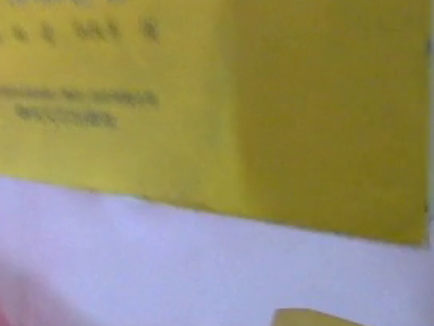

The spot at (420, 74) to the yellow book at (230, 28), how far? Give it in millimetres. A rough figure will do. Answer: 29 millimeters
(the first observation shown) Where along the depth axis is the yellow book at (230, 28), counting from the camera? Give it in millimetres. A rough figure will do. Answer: 102 millimeters
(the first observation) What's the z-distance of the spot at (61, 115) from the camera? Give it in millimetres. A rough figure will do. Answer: 123 millimeters
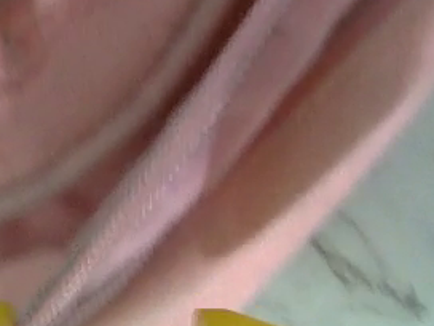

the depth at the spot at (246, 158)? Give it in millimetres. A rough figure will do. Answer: 115 millimeters
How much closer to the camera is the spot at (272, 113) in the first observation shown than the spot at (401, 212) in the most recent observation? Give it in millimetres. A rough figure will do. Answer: 47 millimeters
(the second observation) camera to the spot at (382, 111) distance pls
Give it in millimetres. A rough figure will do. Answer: 109 millimeters
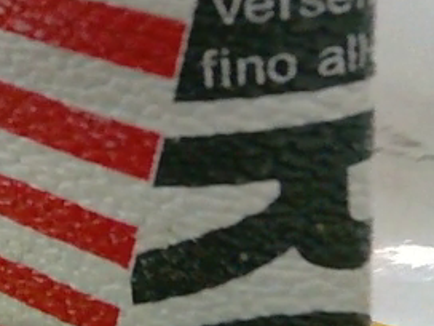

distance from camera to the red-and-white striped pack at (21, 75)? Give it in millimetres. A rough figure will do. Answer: 50 millimeters
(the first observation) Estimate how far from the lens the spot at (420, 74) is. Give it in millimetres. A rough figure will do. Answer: 90 millimeters
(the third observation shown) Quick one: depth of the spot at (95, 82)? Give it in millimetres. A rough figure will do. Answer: 50 millimeters
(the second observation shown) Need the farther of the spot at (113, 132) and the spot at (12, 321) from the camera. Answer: the spot at (113, 132)
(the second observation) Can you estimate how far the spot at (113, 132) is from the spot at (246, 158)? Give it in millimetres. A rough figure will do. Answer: 24 millimeters
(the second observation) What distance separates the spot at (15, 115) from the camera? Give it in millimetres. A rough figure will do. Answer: 112 millimeters
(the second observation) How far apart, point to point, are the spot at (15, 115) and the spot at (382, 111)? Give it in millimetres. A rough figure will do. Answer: 64 millimeters
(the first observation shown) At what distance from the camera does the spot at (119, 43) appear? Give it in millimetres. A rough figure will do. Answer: 114 millimeters
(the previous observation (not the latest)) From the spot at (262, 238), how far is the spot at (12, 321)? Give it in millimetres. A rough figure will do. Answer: 46 millimeters
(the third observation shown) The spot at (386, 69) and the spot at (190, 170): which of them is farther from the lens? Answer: the spot at (386, 69)
